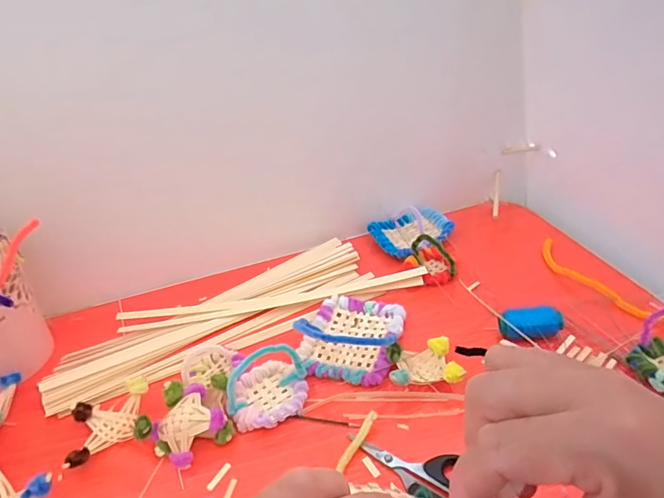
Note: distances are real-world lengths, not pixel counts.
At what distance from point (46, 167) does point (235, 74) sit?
269 millimetres

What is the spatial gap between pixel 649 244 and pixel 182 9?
25.06 inches

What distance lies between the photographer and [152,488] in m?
0.36

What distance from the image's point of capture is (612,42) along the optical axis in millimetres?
462

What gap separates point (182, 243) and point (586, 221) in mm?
534

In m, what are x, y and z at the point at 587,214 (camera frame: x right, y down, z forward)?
(0.315, -0.043, 0.567)

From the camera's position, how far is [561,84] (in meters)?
0.55

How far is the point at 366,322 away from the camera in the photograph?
479 millimetres

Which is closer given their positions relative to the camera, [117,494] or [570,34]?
[117,494]

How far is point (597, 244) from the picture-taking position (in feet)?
1.86

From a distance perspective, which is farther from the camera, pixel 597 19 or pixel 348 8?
pixel 348 8

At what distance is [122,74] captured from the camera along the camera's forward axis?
61.5cm

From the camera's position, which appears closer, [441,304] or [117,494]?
[117,494]

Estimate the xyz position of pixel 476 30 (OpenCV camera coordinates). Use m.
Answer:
(0.183, -0.276, 0.584)

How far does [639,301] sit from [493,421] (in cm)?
37.1

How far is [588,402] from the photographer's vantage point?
0.544ft

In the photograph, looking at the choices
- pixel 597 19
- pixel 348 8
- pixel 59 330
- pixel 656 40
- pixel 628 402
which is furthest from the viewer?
pixel 348 8

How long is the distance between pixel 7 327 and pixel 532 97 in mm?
662

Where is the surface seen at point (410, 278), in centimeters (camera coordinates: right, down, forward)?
(8.8, 3.3, 51.8)

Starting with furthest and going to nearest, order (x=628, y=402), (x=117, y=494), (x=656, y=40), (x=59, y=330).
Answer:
1. (x=59, y=330)
2. (x=656, y=40)
3. (x=117, y=494)
4. (x=628, y=402)

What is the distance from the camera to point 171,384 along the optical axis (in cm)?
40.8

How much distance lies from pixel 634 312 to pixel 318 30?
49.9 centimetres

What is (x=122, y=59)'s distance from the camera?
0.61m
